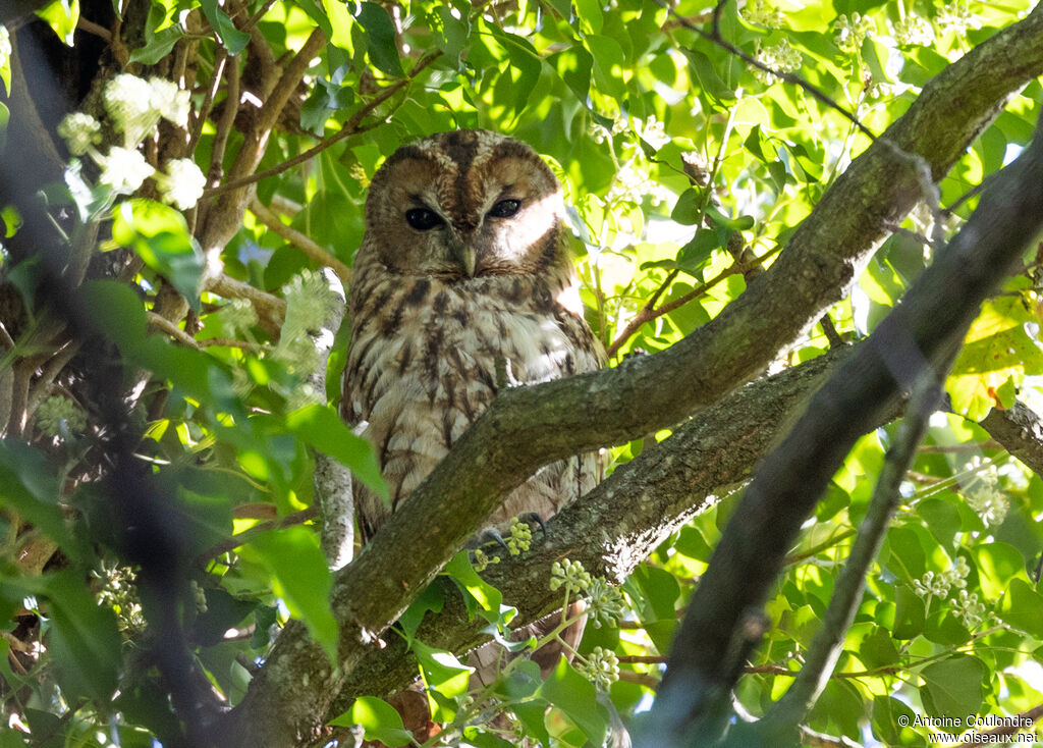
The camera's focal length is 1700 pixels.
1. Check whether the width of the white flower cluster at (x=134, y=127) is under 4 centimetres.
Nope.
2. what is distance between the white flower cluster at (x=134, y=127) and the green leaf at (x=300, y=579)
29.0 centimetres.
3. How far back from the lens is the white flower cluster at (x=134, y=127)?
100.4 centimetres.
